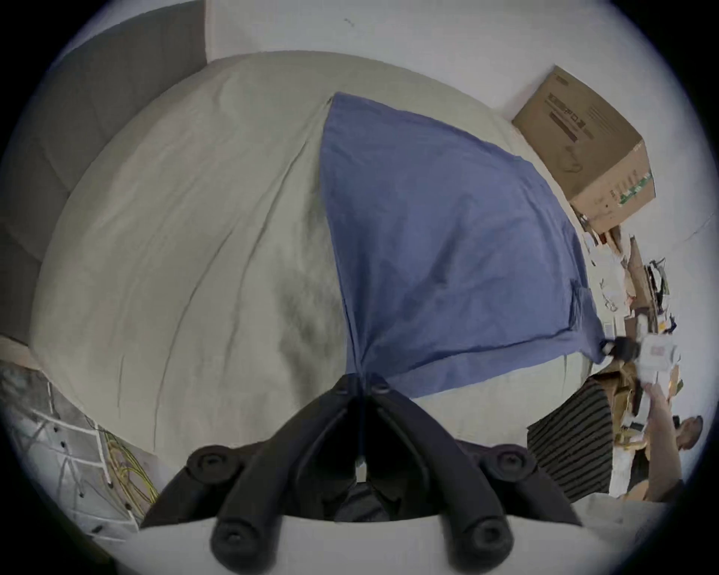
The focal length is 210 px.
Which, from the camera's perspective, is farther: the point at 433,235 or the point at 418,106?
the point at 418,106

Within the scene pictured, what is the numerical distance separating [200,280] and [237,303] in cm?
4.2

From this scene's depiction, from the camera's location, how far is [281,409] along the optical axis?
0.438ft

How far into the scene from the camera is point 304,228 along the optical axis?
0.616 ft

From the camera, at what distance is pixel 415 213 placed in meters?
0.227

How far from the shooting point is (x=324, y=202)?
202 millimetres

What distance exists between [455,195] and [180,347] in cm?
35.4

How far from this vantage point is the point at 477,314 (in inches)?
8.20

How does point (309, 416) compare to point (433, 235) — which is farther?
point (433, 235)

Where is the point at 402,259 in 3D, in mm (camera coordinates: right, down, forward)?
(42, -28, 203)

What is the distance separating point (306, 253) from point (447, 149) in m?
0.326

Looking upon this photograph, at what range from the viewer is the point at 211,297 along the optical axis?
5.78 inches

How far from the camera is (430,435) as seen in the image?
0.191 feet

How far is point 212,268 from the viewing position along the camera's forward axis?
15.5cm

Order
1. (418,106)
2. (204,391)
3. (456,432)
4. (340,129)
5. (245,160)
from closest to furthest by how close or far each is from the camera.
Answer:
(204,391), (456,432), (245,160), (340,129), (418,106)

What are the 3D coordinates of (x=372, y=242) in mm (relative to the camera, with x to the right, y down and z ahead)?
(12, -45, 200)

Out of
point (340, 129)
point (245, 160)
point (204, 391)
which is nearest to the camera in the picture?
point (204, 391)

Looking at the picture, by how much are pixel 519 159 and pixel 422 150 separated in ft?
1.425

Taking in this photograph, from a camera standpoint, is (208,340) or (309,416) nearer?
(309,416)

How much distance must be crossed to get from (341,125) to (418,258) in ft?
0.788

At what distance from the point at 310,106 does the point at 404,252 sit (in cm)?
31.0

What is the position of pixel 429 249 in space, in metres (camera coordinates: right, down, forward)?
(0.074, -0.041, 0.216)

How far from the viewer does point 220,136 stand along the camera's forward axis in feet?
0.679
